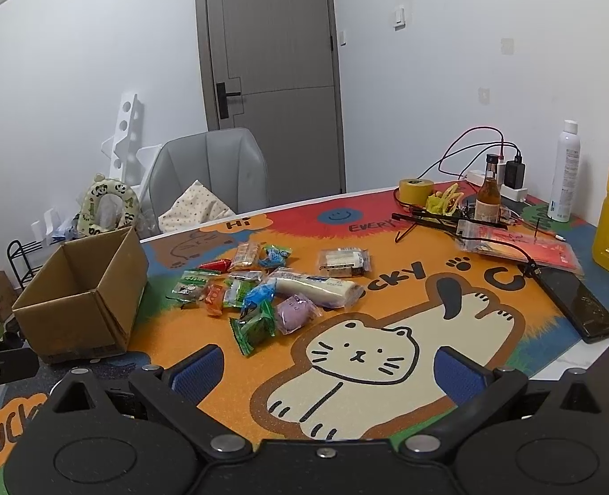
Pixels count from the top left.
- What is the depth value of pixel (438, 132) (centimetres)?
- 114.0 cm.
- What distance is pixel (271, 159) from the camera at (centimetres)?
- 210.5 cm.
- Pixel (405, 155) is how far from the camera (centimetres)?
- 142.9 cm.
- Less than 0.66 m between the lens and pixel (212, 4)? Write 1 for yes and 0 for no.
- 0
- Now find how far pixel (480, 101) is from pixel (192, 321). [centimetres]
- 101.0 cm.
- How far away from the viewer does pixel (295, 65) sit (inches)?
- 74.0 in.
